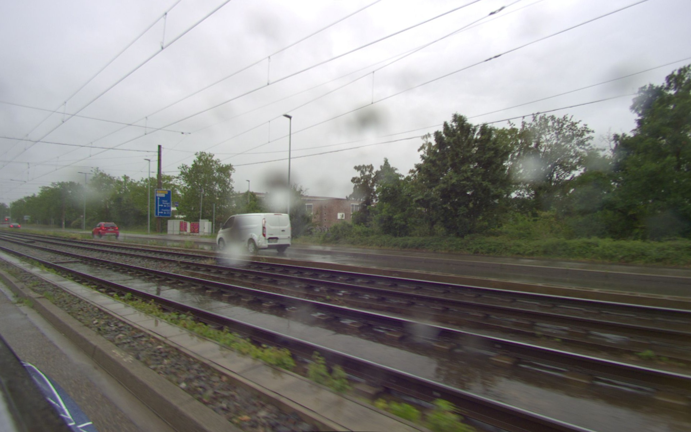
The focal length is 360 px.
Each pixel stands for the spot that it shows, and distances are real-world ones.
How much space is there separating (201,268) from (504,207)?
45.8ft

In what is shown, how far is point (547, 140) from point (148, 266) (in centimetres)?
4051

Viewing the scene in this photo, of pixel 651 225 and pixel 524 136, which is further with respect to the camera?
pixel 524 136

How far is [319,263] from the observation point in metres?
11.8

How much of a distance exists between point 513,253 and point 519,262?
0.41 meters

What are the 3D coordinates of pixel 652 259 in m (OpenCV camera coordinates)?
(10.26, 1.42, 11.80)

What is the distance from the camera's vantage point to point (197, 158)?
210ft

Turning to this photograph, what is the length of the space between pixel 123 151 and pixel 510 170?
43.4 metres

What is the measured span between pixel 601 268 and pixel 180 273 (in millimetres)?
14312

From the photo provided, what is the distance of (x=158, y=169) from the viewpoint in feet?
150

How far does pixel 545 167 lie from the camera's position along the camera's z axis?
3454 centimetres

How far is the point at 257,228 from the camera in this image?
17.3 metres

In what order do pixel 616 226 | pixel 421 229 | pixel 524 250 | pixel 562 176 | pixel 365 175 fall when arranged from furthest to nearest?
pixel 365 175, pixel 562 176, pixel 421 229, pixel 616 226, pixel 524 250

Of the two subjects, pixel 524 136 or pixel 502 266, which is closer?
pixel 502 266

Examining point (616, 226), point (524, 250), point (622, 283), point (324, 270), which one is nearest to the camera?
point (324, 270)

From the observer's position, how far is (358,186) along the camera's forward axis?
4708 centimetres

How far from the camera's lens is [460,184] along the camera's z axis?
52.1 ft

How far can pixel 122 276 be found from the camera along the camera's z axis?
10667 millimetres

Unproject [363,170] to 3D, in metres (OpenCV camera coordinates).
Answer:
(3.03, -5.63, 47.30)

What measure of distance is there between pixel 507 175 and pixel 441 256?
15.6ft

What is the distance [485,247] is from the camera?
611 inches

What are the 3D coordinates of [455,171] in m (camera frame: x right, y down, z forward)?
(5.71, -2.09, 17.81)

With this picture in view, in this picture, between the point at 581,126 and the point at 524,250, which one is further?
the point at 581,126
